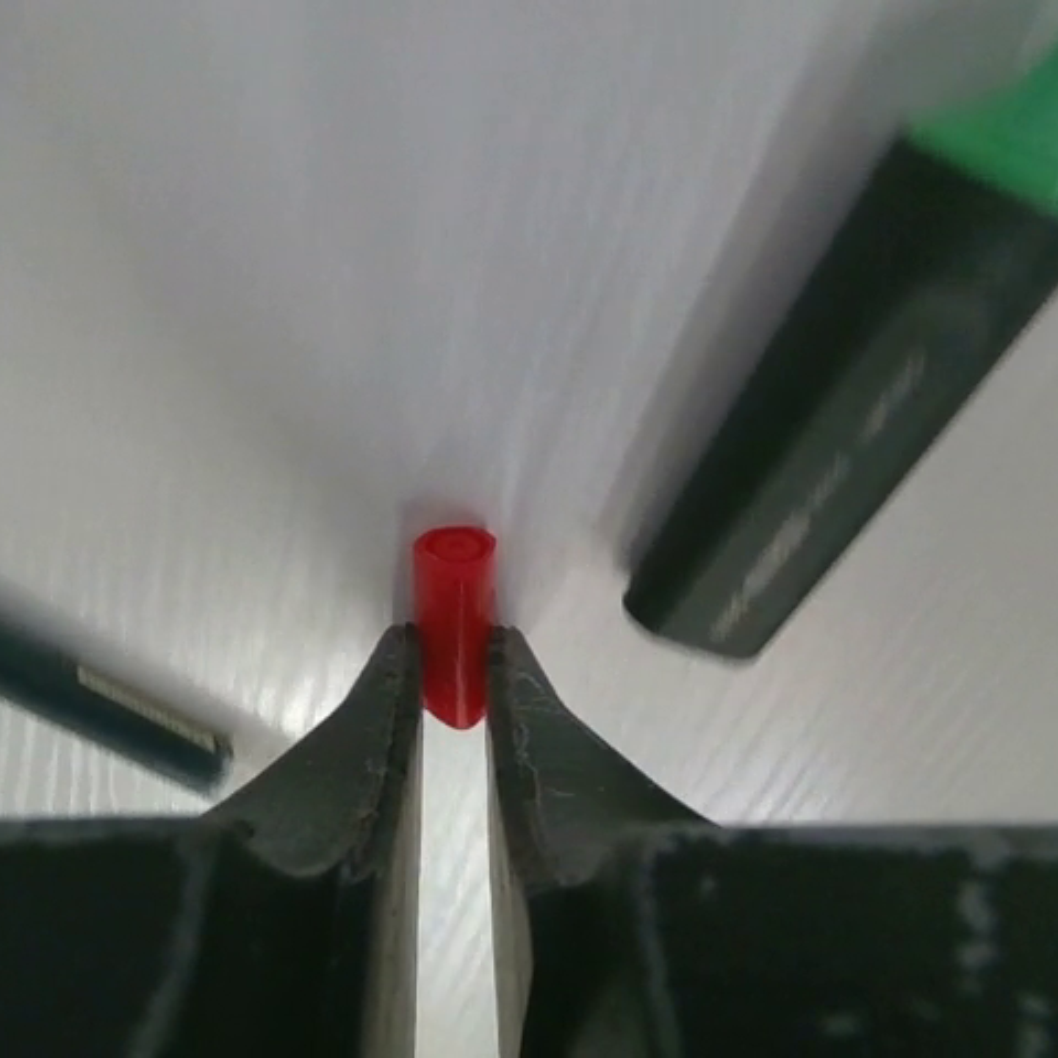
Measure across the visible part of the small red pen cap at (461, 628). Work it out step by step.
Physical size ≈ 1.1 cm
Edges: (417, 628), (490, 628)
Size in pixels = 490 - 417 = 73 px
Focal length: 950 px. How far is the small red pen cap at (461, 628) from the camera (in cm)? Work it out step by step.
Depth = focal length * physical size / size in pixels = 950 * 1.1 / 73 = 14.3 cm
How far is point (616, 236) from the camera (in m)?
0.116
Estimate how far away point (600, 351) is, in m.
0.125
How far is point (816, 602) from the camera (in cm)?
14.9
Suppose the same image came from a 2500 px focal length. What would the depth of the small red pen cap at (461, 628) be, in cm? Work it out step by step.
Depth = focal length * physical size / size in pixels = 2500 * 1.1 / 73 = 37.7 cm
